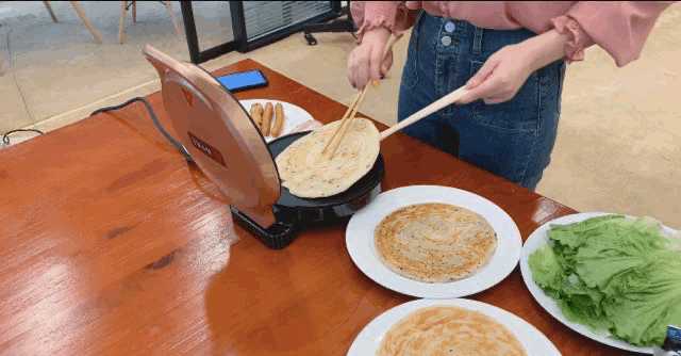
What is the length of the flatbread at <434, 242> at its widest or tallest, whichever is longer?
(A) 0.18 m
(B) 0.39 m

(A)

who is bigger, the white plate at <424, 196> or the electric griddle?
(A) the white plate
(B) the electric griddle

(B)

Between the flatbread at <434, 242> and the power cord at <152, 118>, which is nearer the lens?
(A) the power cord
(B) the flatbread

(B)

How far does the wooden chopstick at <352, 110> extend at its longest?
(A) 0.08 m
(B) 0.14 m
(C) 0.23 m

(C)

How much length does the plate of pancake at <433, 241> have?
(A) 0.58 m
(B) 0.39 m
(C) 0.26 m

(C)

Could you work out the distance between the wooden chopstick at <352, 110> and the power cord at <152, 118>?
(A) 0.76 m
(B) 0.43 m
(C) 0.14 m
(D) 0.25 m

(B)

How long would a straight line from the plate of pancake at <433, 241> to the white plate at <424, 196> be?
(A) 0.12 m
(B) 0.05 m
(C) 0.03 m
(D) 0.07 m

(A)

